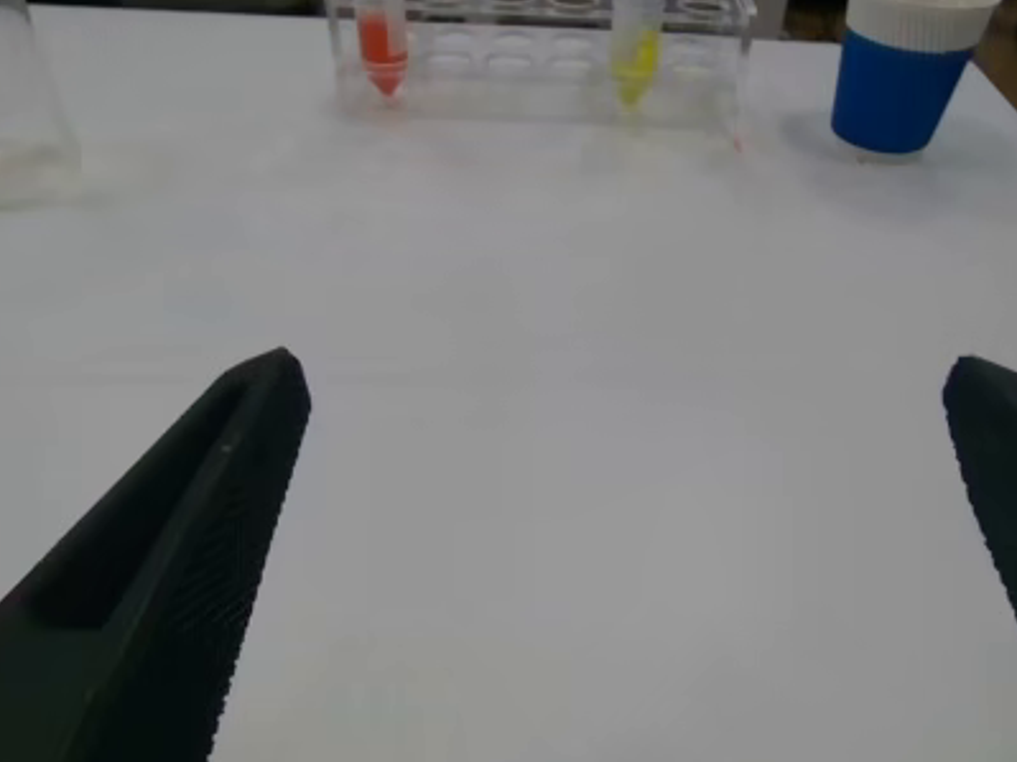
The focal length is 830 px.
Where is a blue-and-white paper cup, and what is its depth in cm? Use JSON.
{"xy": [918, 3], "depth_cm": 41.6}
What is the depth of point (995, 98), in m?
0.555
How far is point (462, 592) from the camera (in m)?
0.263
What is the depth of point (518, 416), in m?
0.321
